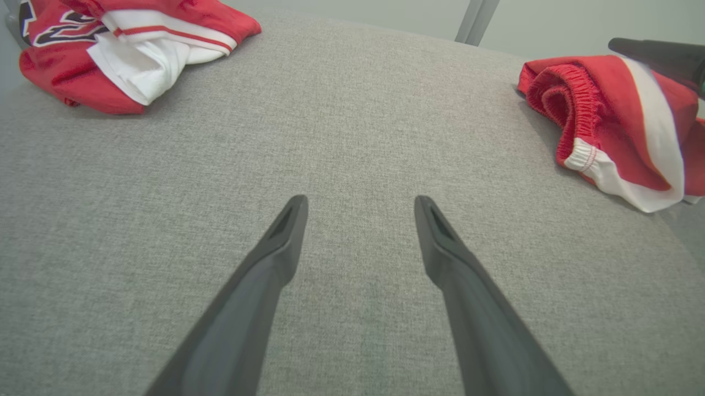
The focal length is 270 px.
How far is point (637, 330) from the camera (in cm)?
15.3
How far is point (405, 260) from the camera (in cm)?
15.3
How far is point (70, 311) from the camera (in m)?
0.115
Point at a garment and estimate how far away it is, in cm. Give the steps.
Position in the image: (605, 120)
Opposite edges: (588, 181), (646, 66)
Size in pixels = √((646 − 588)² + (181 − 66)²) = 129 px
Actual size ≈ 10.3 cm
Distance = focal length × actual size / size in pixels = 270 × 10.3 / 129 = 21.6 cm
